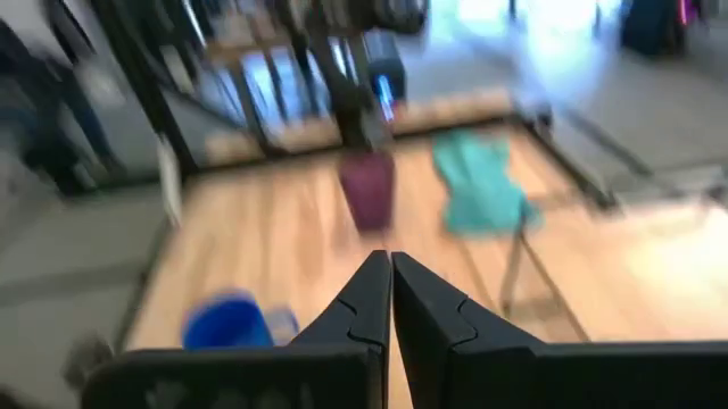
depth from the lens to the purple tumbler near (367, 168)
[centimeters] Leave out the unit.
54
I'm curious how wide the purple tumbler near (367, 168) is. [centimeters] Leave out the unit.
7
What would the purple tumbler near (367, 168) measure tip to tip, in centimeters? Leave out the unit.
13
